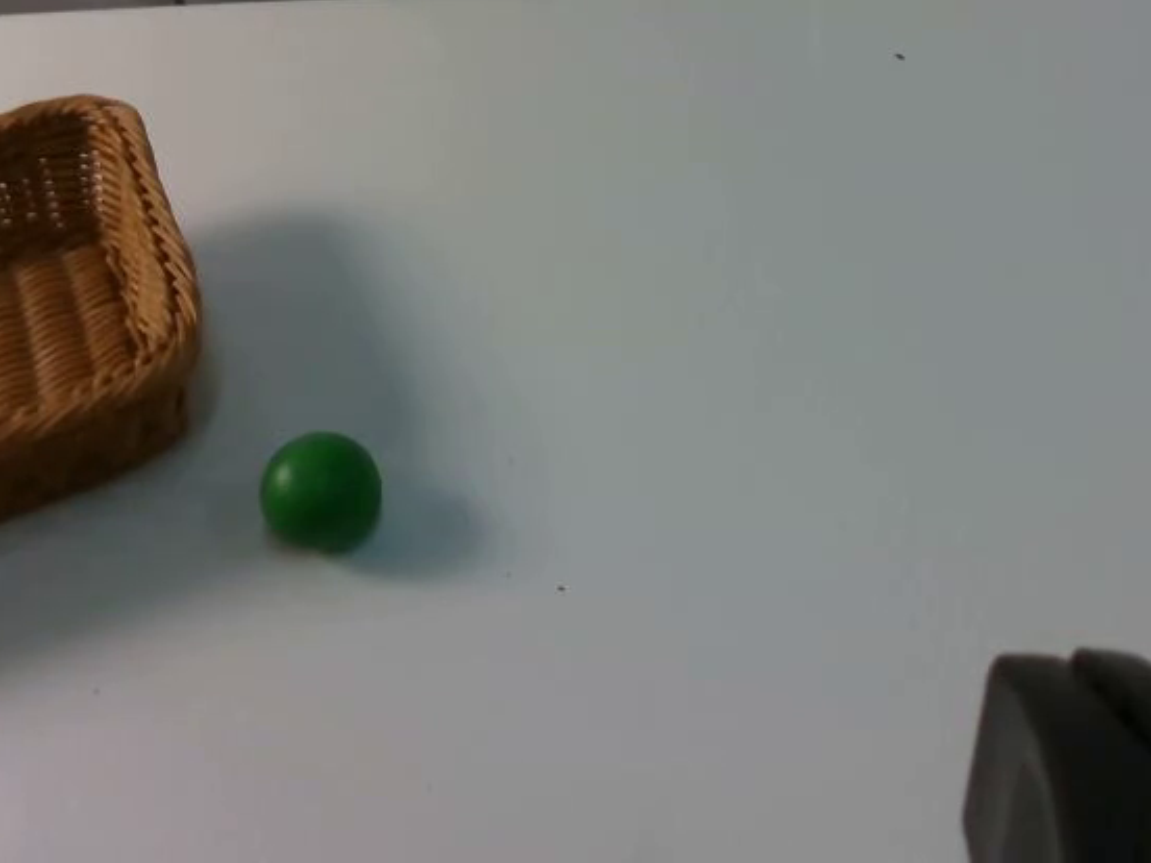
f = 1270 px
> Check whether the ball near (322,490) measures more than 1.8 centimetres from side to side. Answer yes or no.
Yes
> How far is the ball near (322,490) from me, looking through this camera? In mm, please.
The camera is 456 millimetres from the ball near (322,490).
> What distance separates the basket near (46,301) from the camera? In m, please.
I'd estimate 0.572 metres.
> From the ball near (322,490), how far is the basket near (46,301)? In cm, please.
Estimated: 20.2 centimetres.
